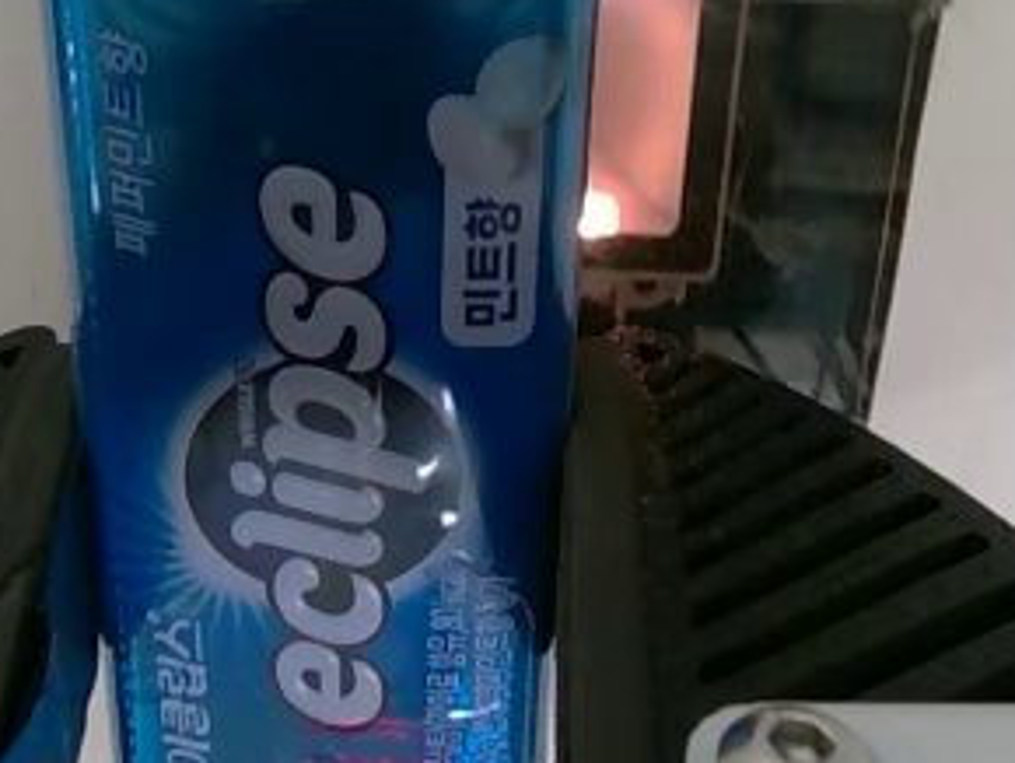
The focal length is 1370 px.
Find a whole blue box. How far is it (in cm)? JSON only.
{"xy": [320, 92], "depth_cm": 9.5}
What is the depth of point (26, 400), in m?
0.11
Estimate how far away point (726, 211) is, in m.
0.13
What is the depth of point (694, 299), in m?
0.13
